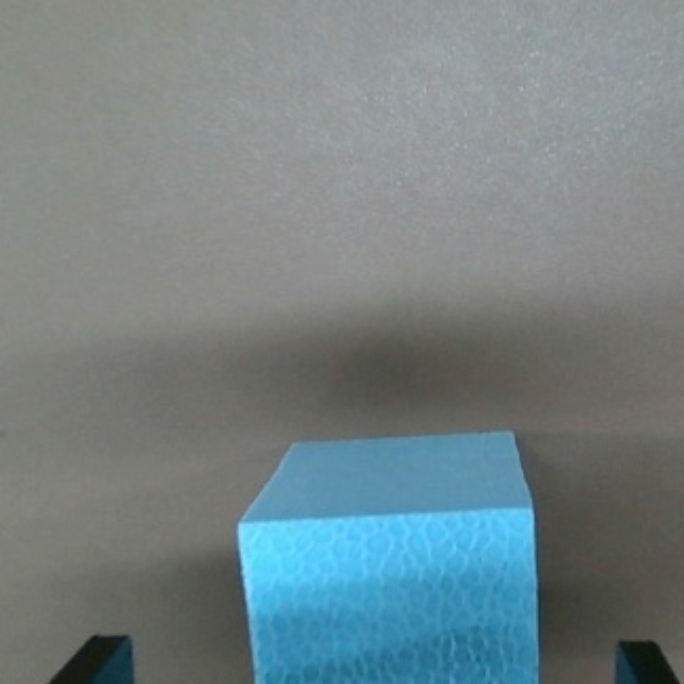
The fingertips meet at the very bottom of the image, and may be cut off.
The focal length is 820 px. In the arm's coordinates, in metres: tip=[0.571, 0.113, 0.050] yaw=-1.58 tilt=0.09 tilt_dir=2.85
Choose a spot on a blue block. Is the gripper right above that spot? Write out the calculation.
Blue block: at (387, 549)
Where the gripper would land: (377, 656)
Error right in the picture ~ 0.004 m
Error up in the picture ~ 0.027 m
Picture right, in the arm's axes = (cos(yaw), sin(yaw)) = (cos(-1.58), sin(-1.58)) = (-0.009, -1.000)
Picture up, in the arm's axes = (-sin(yaw), cos(yaw)) = (1.000, -0.009)
Move = error right * picture right + error up * picture up = 0.004 * (-0.009, -1.000) + 0.027 * (1.000, -0.009) = (0.027, -0.004) m
Goal = tip + move = (0.571, 0.113) + (0.027, -0.004) = (0.598, 0.109) m
Distance to move = sqrt(0.027**2 + (-0.004)**2) = 0.027 m
Lined up (within 0.02 m)? 0.027 >= 0.02, so no
